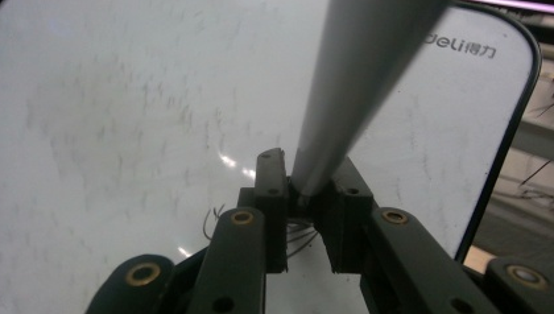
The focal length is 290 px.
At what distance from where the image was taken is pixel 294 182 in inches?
3.53

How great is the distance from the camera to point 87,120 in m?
0.176

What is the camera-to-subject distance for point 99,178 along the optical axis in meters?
0.158

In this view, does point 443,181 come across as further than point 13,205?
No

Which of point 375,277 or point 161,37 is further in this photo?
point 161,37

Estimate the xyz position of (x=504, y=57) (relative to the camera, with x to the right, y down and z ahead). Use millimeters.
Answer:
(94, -41, 119)

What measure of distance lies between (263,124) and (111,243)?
9.6 cm

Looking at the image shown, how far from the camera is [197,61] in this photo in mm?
167

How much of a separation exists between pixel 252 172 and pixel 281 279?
48 millimetres

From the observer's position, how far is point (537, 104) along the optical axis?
4.446 ft

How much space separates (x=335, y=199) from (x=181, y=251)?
8.4 centimetres

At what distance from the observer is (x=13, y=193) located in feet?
0.569

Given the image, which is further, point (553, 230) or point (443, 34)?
point (553, 230)

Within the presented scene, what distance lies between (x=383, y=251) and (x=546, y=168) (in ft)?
6.491

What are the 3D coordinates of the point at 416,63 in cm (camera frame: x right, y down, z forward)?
(6.2, -4.2, 12.8)

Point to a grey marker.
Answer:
[352,85]

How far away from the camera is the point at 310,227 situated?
100 millimetres

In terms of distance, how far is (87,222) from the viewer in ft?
0.492
